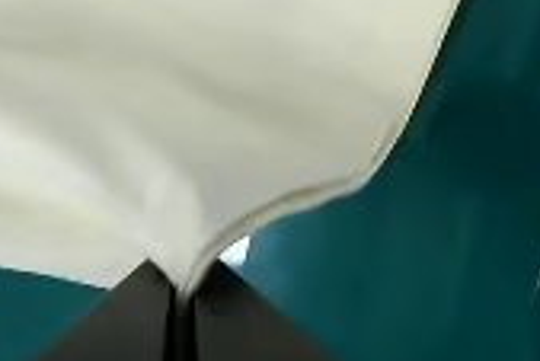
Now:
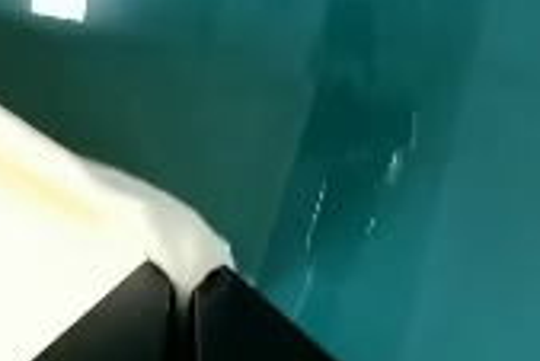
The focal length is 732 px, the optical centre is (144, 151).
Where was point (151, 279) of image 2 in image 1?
on the gripper
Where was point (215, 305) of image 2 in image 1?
on the gripper
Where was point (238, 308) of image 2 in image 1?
on the gripper
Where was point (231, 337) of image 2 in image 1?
on the gripper
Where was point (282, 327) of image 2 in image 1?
on the gripper
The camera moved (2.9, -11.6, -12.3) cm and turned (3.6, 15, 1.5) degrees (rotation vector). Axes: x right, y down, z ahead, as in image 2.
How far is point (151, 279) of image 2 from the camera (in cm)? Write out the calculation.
Match in image 1: it moves with the camera, so can't triangulate
Depth ≈ 14.2 cm
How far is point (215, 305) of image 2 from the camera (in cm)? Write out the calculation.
Match in image 1: it moves with the camera, so can't triangulate
Depth ≈ 13.0 cm
